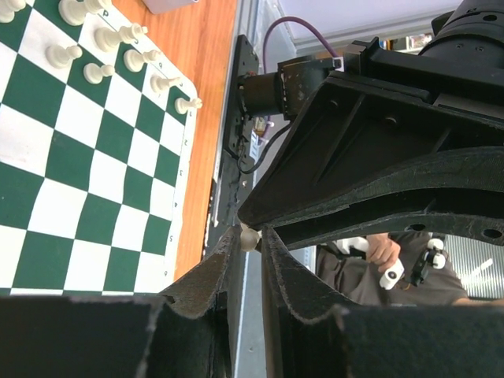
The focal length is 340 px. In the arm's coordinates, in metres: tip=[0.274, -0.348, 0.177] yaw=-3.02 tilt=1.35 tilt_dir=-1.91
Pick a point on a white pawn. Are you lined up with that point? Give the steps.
White pawn: pixel (96, 72)
Going straight down, the gripper lands at: (22, 235)
Gap right in the picture ≈ 0.036 m
Gap up in the picture ≈ 0.133 m
Picture right, in the arm's axes = (cos(yaw), sin(yaw)) = (cos(-3.02), sin(-3.02)) = (-0.993, -0.121)
Picture up, in the arm's axes = (-sin(yaw), cos(yaw)) = (0.121, -0.993)
Move = gap right × picture right + gap up × picture up = 0.036 × (-0.993, -0.121) + 0.133 × (0.121, -0.993) = (-0.020, -0.136) m
Goal = tip + move = (0.274, -0.348) + (-0.020, -0.136) = (0.254, -0.484) m
Length of the move = √((-0.020)² + (-0.136)²) = 0.137 m
Lined up (within 0.02 m)? 0.137 ≥ 0.02, so no
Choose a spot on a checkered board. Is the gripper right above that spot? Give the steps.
Checkered board: pixel (52, 153)
Going straight down, the gripper lands at: (22, 235)
Gap right in the picture ≈ 0.012 m
Gap up in the picture ≈ 0.059 m
Picture right, in the arm's axes = (cos(yaw), sin(yaw)) = (cos(-3.02), sin(-3.02)) = (-0.993, -0.121)
Picture up, in the arm's axes = (-sin(yaw), cos(yaw)) = (0.121, -0.993)
Move = gap right × picture right + gap up × picture up = 0.012 × (-0.993, -0.121) + 0.059 × (0.121, -0.993) = (-0.005, -0.060) m
Goal = tip + move = (0.274, -0.348) + (-0.005, -0.060) = (0.269, -0.408) m
Length of the move = √((-0.005)² + (-0.060)²) = 0.060 m
Lined up (within 0.02 m)? 0.060 ≥ 0.02, so no
